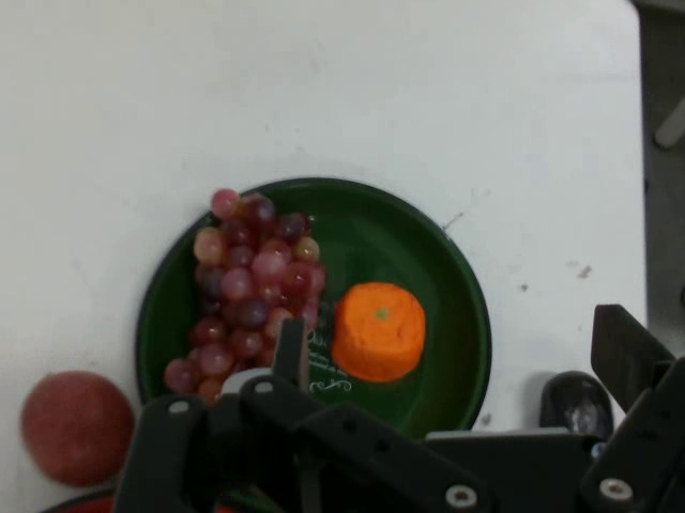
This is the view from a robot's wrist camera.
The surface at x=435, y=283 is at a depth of 17.6 in.
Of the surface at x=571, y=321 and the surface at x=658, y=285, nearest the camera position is the surface at x=571, y=321.
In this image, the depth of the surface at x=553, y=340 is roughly 17.5 in.
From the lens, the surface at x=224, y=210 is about 16.7 in away.
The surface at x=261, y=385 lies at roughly 5.3 in from the camera.
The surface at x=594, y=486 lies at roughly 3.7 in from the camera.
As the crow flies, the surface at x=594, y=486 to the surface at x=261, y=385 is 2.7 in.
